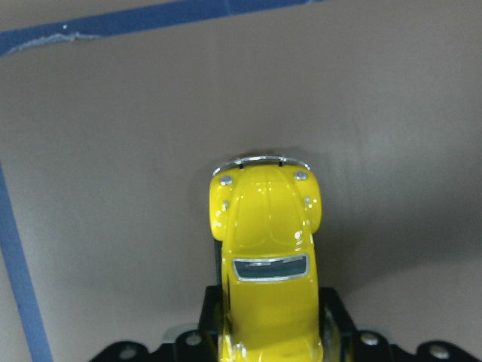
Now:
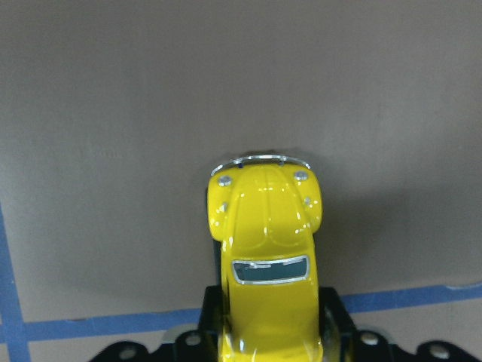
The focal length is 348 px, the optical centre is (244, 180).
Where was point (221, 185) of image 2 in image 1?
moved
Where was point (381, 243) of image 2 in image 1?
out of view
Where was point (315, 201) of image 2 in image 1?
moved
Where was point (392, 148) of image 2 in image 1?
[415, 334]
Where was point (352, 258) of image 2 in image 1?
out of view
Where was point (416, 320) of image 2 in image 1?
out of view
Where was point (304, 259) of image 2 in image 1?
moved
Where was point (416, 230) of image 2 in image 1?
out of view
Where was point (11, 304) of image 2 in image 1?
out of view
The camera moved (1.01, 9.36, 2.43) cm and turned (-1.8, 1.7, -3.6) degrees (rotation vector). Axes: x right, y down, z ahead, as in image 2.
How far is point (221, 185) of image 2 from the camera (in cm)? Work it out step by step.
In image 1: it moved, so can't triangulate
Depth by eye ~ 14.2 cm
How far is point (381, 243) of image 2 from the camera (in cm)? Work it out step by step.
In image 1: out of view, so can't triangulate
Depth by eye ~ 16.7 cm
